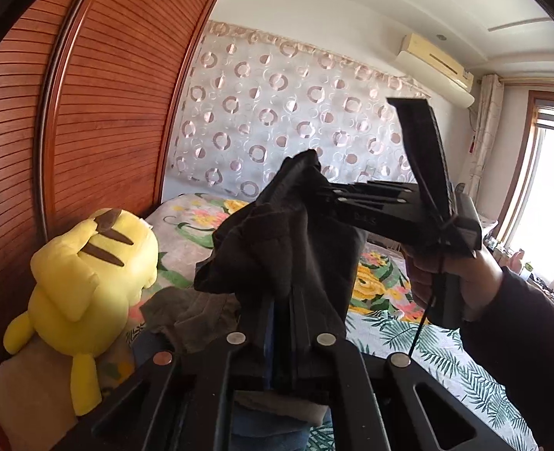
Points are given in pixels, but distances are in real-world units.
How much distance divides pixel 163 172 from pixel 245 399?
120.7 cm

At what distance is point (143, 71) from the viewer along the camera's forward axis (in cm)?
62.4

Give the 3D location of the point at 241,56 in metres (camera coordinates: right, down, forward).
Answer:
(-0.309, -1.422, 1.643)

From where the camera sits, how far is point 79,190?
1.711 feet

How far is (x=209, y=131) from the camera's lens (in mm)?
1908

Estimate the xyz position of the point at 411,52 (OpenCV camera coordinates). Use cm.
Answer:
(109.3, -145.2, 137.0)

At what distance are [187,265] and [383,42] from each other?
2285 mm

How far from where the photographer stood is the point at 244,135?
6.286 feet

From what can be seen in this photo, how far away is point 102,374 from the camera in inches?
11.07

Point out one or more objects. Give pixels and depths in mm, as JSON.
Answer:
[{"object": "floral bedspread", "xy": [375, 284], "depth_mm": 1042}]

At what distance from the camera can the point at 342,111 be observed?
1803 mm

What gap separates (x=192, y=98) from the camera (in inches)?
70.86

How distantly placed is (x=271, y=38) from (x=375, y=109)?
3.532 ft

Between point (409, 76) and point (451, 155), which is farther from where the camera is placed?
point (451, 155)

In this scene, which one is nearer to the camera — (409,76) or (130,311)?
(130,311)

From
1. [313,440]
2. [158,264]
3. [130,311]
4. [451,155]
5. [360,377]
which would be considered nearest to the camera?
[360,377]

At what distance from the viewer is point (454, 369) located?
0.273 metres

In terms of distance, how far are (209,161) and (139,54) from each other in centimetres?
145.7
